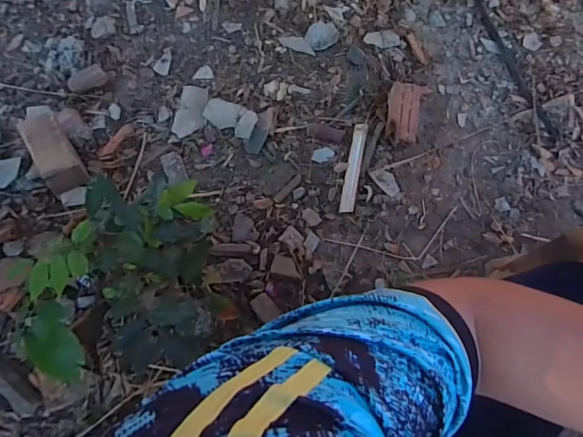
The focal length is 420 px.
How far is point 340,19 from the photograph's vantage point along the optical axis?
1338 mm

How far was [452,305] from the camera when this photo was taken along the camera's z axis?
27.9 cm

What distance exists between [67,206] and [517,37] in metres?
1.475

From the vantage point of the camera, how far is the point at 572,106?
113.7 cm

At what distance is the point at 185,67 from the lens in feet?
4.478

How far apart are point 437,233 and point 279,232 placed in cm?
43.9

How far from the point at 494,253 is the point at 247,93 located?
0.877m

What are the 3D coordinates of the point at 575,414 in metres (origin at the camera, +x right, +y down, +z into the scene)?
(0.174, 0.119, 0.246)

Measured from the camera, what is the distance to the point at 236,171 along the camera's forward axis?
127.1 cm

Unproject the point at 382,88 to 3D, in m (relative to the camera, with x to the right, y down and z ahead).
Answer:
(0.287, -0.407, 1.232)

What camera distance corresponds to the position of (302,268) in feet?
3.760

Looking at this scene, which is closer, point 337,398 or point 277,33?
point 337,398

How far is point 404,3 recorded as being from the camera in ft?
4.384

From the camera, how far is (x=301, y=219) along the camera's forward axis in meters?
1.189

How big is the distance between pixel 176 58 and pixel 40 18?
0.463 meters

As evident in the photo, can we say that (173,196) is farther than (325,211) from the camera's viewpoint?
No

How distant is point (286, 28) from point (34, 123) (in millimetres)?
765

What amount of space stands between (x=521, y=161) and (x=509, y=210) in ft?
0.525

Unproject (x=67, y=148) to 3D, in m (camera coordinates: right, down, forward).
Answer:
(-0.587, -0.196, 1.205)

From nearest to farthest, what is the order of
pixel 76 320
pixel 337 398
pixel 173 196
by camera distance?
pixel 337 398
pixel 173 196
pixel 76 320

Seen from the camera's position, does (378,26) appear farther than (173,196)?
Yes

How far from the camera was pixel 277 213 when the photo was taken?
120.3cm

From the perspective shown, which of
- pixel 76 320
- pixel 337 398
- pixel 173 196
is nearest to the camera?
pixel 337 398
